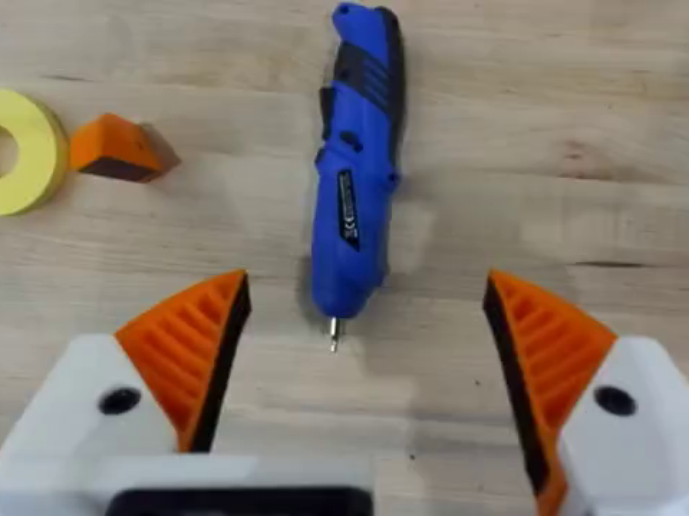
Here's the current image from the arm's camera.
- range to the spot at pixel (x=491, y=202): 36.8cm
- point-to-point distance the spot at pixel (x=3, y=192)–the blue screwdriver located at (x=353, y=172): 24.5cm
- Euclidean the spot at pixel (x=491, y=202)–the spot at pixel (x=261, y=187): 16.3cm
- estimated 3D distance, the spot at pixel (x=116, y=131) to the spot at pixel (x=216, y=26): 10.9cm
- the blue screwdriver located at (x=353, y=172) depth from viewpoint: 33.1cm
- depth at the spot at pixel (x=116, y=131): 32.2cm
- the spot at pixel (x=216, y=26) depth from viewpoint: 36.8cm
